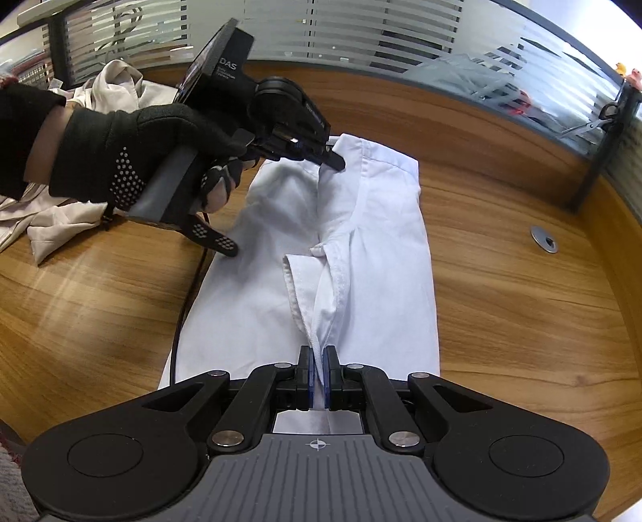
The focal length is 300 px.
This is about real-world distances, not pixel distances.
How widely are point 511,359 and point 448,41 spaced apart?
0.49 metres

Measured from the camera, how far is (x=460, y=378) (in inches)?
10.30

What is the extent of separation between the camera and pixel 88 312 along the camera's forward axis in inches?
10.22

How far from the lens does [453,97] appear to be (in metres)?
0.43

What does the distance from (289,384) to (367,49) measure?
52.6 centimetres

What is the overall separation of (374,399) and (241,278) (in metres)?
0.24

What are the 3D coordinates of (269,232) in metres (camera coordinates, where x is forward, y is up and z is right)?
(0.320, 0.046, -0.052)

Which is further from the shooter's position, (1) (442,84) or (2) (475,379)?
(1) (442,84)

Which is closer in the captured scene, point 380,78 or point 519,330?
point 519,330

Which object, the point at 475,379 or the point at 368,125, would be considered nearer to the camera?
the point at 475,379

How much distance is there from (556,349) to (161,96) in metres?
0.74

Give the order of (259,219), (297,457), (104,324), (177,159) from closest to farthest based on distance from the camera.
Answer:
(297,457)
(177,159)
(104,324)
(259,219)

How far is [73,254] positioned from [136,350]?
19.4cm

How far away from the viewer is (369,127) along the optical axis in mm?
503

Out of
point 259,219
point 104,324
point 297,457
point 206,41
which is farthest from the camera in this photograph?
point 206,41

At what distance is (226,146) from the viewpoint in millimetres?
216

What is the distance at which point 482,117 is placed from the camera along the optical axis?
0.44m

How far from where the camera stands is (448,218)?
413 millimetres

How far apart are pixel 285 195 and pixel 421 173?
10.56 inches

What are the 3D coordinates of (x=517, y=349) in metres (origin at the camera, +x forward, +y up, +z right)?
(0.285, -0.086, 0.231)

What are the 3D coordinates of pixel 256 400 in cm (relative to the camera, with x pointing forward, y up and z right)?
(7.3, -3.2, -1.6)

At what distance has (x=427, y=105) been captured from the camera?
451 millimetres

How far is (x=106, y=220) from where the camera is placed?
0.34m
